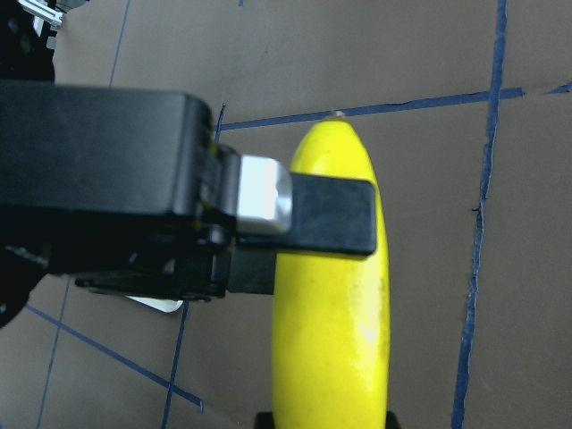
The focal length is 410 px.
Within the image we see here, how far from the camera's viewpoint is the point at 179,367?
1.991ft

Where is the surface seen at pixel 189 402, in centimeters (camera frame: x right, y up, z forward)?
(-13.8, -26.6, 58.0)

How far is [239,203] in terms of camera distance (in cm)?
11.7

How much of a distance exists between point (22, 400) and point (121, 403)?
0.404m

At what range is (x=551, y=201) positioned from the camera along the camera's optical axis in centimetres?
34.8

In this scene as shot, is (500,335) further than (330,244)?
Yes

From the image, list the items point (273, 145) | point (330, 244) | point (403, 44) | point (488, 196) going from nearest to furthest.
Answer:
point (330, 244), point (488, 196), point (403, 44), point (273, 145)

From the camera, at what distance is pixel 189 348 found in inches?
23.65

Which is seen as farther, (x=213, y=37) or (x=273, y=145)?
(x=213, y=37)

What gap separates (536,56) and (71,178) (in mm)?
416

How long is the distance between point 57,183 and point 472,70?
417mm

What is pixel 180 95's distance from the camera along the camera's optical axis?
0.107m

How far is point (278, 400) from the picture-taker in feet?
0.438

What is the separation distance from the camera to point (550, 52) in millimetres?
369

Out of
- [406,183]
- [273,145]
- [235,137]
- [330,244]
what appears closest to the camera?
[330,244]

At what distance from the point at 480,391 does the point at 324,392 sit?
0.296m

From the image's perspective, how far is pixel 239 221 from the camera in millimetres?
115

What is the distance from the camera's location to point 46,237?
0.353 feet

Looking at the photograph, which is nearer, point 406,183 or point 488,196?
point 488,196

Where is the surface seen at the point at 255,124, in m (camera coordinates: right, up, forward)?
(-0.046, 0.129, 0.600)

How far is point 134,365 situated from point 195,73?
50.2 cm

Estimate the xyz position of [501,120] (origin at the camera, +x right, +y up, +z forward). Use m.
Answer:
(0.200, 0.087, 0.385)

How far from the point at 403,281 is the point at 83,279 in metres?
0.331
